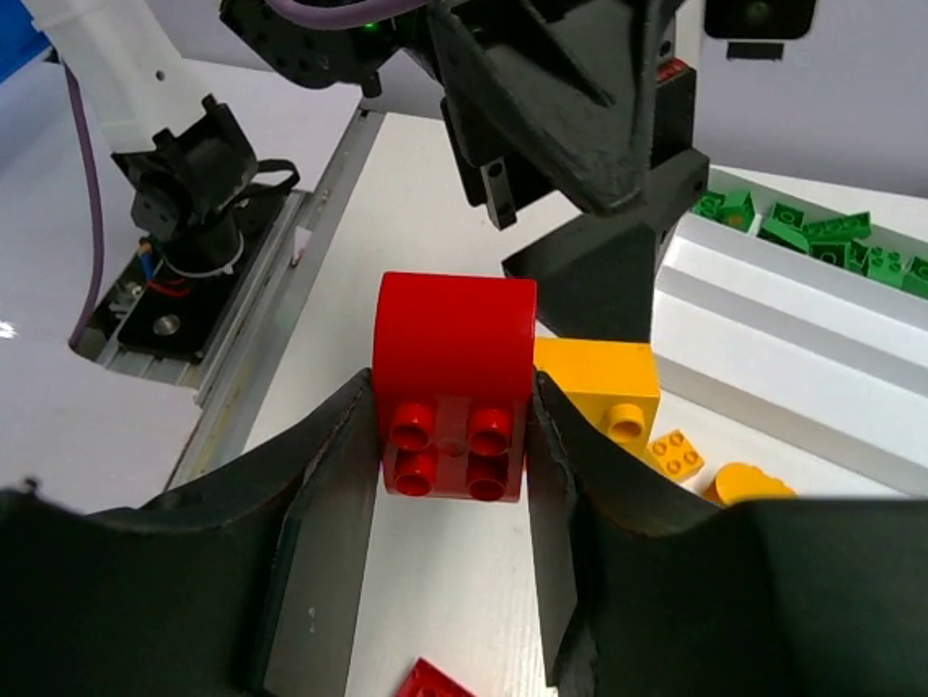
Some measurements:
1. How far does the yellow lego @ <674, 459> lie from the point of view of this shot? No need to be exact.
18 inches
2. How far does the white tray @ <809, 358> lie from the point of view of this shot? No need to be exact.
22 inches
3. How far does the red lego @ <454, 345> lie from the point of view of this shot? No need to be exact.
5 inches
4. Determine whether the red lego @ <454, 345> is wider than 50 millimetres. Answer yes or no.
No
